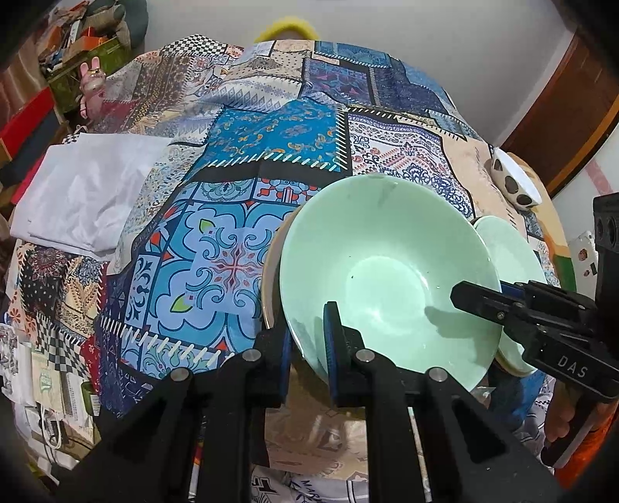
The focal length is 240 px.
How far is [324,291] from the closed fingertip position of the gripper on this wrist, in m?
0.02

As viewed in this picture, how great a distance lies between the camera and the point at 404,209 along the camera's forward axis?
16.2 cm

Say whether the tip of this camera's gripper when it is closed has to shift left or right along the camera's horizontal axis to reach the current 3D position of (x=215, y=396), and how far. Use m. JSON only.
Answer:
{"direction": "left", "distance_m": 0.028}

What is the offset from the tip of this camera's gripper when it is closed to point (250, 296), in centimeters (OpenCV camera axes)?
(-4.4, 0.0, 4.0)

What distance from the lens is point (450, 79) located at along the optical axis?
47.58 inches

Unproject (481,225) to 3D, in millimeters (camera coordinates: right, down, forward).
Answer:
(194, -28, 217)

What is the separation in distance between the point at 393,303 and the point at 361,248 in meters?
0.05

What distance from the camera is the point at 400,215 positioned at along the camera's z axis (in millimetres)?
164

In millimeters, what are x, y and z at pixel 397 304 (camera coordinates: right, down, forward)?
(63, 39, 159)

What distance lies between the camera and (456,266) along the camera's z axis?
0.15 meters

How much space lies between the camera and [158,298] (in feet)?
0.52

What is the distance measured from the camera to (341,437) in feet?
0.42

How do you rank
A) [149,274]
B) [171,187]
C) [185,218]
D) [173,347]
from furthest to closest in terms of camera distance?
[171,187] > [185,218] > [149,274] > [173,347]

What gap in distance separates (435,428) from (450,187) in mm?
293

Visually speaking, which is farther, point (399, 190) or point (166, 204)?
point (166, 204)

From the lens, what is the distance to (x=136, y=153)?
1.139ft

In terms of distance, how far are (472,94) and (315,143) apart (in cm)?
204.2

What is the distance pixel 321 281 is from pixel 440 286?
93mm

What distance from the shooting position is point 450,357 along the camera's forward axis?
124mm

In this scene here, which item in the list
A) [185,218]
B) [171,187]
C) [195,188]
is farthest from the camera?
[171,187]

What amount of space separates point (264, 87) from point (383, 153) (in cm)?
31.5

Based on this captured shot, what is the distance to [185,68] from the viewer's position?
1.708 ft

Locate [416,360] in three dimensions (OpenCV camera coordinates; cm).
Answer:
(7.1, 7.4, 13.6)

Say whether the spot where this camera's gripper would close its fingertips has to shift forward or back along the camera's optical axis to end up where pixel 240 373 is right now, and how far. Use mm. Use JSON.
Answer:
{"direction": "back", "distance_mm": 62}

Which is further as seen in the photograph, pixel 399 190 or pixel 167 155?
pixel 167 155

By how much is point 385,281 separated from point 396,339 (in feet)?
0.14

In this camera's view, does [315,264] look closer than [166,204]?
Yes
